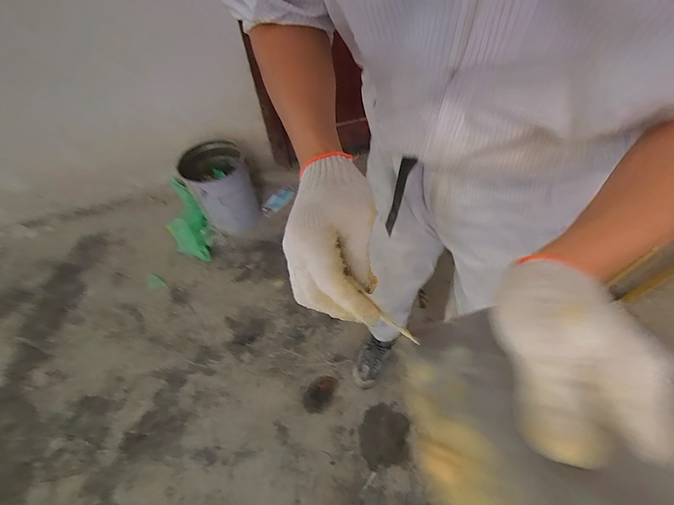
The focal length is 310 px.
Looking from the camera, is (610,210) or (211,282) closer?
(610,210)

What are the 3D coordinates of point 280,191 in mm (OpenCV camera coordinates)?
(-310, -334, 1708)

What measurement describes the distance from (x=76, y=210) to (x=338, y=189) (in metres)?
2.162

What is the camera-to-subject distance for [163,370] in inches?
48.01

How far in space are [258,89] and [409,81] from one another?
4.464 ft

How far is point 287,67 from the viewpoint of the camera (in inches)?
13.55

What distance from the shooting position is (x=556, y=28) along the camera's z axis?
0.213 metres

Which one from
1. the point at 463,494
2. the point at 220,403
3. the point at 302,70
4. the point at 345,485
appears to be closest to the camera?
the point at 463,494

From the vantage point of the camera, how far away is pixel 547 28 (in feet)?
0.713

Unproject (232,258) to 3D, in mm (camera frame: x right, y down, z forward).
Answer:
(-499, 29, 1500)

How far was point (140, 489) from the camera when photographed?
1014mm

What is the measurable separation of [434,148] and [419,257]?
332 mm

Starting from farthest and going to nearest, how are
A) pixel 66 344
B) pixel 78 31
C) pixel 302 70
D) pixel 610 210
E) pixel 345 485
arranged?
1. pixel 66 344
2. pixel 345 485
3. pixel 78 31
4. pixel 302 70
5. pixel 610 210

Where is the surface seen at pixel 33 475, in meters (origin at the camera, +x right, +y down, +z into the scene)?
(-0.955, 0.705, 0.989)

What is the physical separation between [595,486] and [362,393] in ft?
3.466

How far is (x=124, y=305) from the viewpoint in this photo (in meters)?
1.436

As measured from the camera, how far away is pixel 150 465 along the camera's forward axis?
1036 mm

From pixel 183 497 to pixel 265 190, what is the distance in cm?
128.0

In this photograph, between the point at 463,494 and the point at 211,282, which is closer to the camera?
the point at 463,494

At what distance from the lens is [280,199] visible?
170.3 centimetres

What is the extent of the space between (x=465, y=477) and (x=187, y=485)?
3.889 feet

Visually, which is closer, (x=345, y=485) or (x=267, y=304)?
(x=345, y=485)

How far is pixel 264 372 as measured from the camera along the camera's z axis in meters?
1.180
